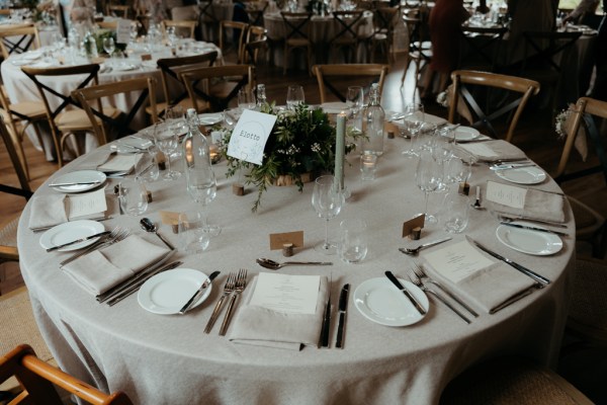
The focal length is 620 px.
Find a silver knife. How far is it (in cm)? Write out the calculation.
Pixel: (513, 264)
Edge pixels: (465, 237), (548, 284)
Size in the image = sqrt((548 - 465)^2 + (284 - 237)^2) = 95 px
Real size: about 22.4 cm
Depth = focal length * real size / size in the image = 620 * 22.4 / 95 = 146.2 cm
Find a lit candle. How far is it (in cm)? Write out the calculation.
Pixel: (340, 149)
Edge pixels: (339, 187), (341, 111)
Size in the image = sqrt((341 - 339)^2 + (187 - 111)^2) = 76 px
Real size: about 20.2 cm
Depth = focal length * real size / size in the image = 620 * 20.2 / 76 = 164.8 cm
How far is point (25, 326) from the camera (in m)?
1.773
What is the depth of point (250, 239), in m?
1.661
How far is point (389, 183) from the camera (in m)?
1.959
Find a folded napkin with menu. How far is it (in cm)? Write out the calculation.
Pixel: (477, 275)
Edge pixels: (421, 254), (529, 292)
Size in the image = sqrt((529 - 421)^2 + (292 - 254)^2) = 114 px
Real size: about 27.3 cm
Depth = focal length * real size / size in the image = 620 * 27.3 / 114 = 148.5 cm
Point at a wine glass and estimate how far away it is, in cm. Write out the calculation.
Pixel: (327, 207)
Edge pixels: (327, 175), (327, 253)
Size in the image = 253 - 175 = 78 px
Real size: about 20.6 cm
Depth = focal length * real size / size in the image = 620 * 20.6 / 78 = 163.7 cm
